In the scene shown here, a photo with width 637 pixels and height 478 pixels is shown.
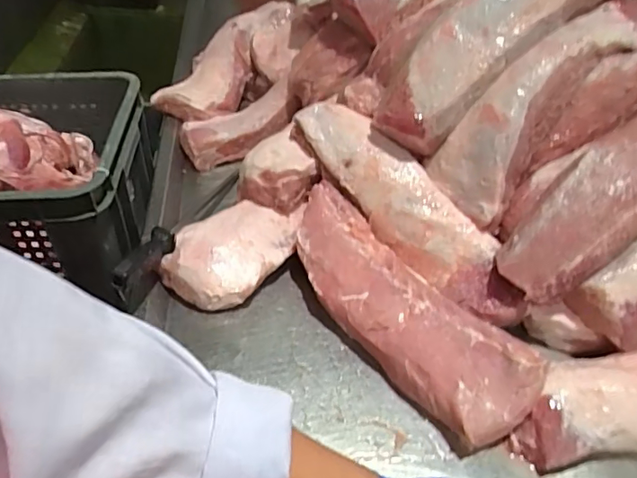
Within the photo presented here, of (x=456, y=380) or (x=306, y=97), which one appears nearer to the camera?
(x=456, y=380)

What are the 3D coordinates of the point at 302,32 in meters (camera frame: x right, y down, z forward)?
(-0.035, -0.444, 1.134)

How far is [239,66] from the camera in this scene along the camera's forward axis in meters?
1.182

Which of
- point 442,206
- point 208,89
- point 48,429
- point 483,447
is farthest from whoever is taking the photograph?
point 208,89

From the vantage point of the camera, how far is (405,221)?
0.767m

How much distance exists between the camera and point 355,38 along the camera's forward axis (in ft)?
3.167

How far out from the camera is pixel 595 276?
660 millimetres

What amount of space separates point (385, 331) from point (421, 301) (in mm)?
63

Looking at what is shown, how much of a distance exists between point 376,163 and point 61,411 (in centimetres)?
60.2

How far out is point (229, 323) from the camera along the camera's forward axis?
2.360 feet

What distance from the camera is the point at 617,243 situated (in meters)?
0.643

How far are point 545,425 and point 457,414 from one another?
95 mm

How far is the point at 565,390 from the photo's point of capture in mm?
593

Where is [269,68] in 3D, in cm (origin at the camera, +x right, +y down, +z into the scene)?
(-10.8, -37.9, 117.3)

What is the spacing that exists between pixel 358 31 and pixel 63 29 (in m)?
1.804

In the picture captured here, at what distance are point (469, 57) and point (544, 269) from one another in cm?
31.4

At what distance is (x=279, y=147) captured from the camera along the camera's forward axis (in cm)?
82.7

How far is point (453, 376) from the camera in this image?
610mm

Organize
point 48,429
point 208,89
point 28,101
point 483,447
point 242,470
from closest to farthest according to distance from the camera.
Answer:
point 48,429, point 242,470, point 483,447, point 28,101, point 208,89

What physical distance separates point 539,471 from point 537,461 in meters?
0.016

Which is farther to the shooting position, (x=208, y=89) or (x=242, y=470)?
(x=208, y=89)

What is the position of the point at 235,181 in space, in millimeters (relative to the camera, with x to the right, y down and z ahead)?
(-150, -105, 953)

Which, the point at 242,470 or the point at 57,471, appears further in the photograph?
the point at 242,470
